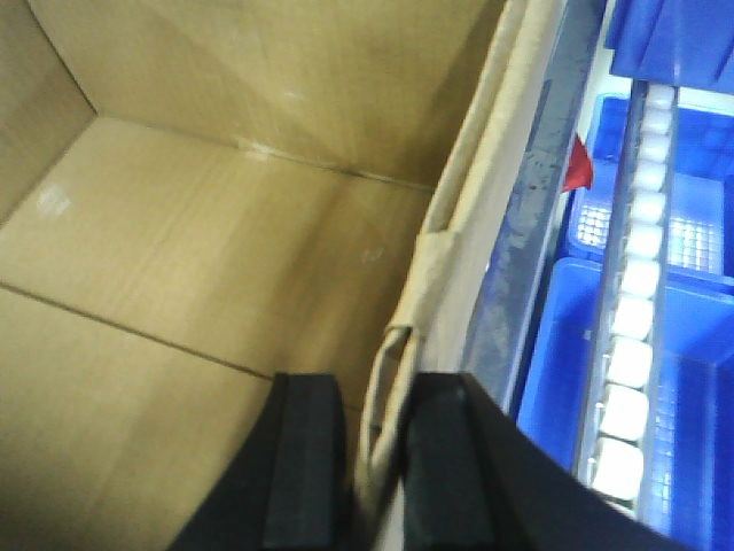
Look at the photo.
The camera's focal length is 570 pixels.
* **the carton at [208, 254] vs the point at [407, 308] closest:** The point at [407, 308].
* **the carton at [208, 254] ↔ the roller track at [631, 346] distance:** 28.6cm.
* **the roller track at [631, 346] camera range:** 38.9cm.
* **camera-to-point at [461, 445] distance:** 9.1cm.
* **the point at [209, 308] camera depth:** 32.9cm.
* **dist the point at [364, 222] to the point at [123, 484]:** 19.2cm.
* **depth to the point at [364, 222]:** 35.4cm.
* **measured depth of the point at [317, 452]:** 8.9cm.
